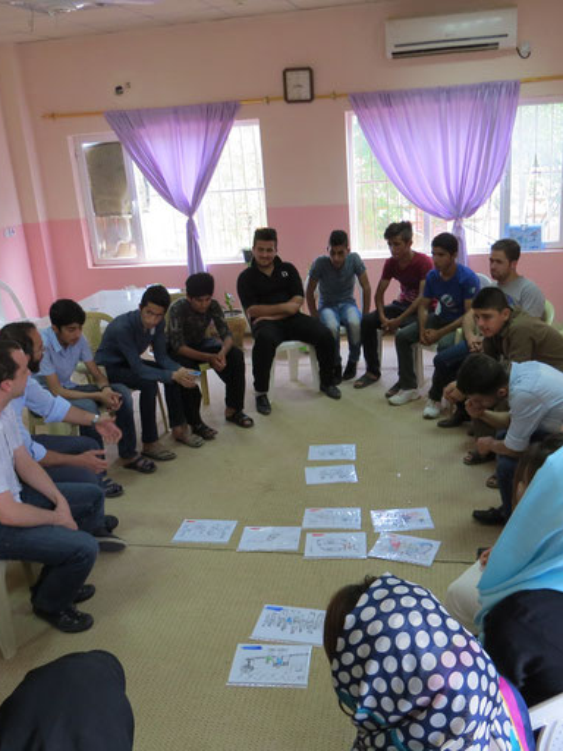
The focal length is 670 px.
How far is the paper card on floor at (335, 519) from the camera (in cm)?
321.5
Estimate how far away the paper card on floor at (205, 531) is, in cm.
319.3
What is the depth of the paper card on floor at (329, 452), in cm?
394.3
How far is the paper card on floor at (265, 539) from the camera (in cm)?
308.8
